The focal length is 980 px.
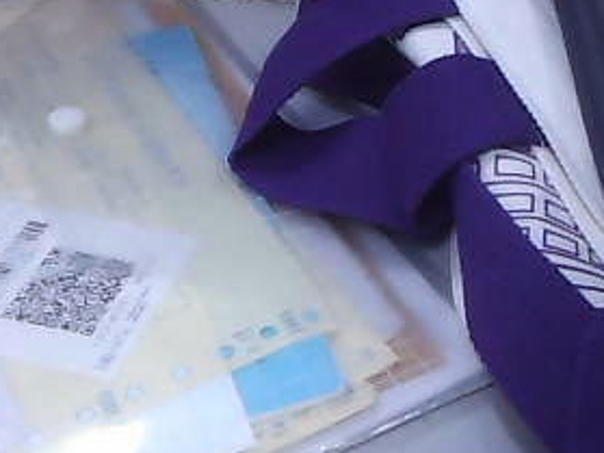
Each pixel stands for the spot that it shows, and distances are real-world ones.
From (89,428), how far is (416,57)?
0.137m

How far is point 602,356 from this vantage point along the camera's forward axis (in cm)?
22.4

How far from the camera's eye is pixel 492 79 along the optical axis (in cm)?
27.1

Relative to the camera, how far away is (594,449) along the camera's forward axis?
0.218 metres

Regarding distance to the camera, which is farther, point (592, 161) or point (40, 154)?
point (40, 154)

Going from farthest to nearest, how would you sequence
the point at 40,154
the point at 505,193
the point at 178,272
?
the point at 40,154, the point at 178,272, the point at 505,193

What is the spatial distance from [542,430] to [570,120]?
83mm

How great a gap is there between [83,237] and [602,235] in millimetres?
154

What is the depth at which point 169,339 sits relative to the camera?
0.271 metres

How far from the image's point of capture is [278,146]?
0.314 m

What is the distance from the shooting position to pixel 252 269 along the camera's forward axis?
0.949 feet

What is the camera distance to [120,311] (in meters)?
0.280

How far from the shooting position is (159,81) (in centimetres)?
36.7

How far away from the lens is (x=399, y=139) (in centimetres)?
28.4

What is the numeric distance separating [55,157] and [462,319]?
150 millimetres

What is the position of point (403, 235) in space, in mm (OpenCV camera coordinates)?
(31, 3, 303)

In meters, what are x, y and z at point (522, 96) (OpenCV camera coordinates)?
(0.061, -0.036, 0.268)

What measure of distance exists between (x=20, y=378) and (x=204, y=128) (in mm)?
114

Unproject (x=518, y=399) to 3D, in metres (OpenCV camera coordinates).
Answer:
(0.054, 0.043, 0.244)

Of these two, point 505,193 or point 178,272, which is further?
point 178,272

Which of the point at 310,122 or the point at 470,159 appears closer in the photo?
the point at 470,159

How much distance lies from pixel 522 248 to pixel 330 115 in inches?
4.83

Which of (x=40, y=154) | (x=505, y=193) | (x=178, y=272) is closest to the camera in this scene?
(x=505, y=193)
